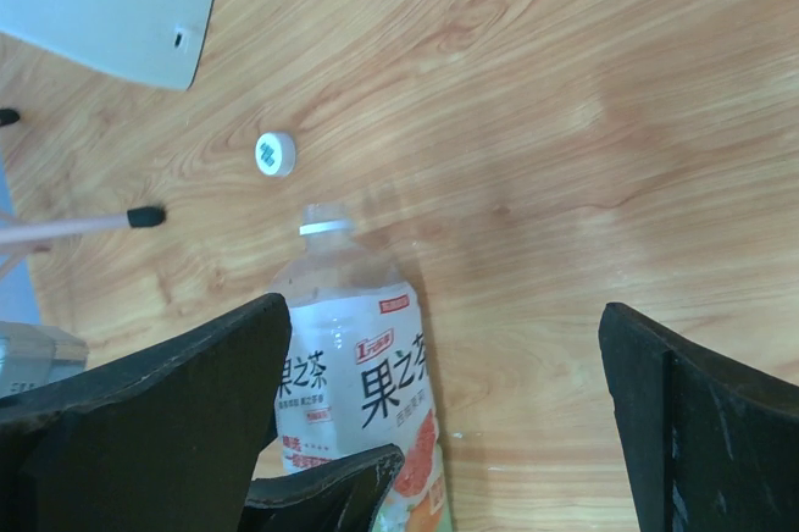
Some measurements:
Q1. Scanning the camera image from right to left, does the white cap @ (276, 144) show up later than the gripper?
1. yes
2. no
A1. 1.

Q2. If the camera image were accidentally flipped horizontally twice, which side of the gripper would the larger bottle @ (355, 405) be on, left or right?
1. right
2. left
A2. 2.

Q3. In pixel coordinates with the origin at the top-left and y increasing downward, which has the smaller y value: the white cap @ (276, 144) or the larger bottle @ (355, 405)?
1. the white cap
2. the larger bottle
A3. 1.

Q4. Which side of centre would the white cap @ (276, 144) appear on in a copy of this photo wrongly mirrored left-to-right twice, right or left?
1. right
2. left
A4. 2.

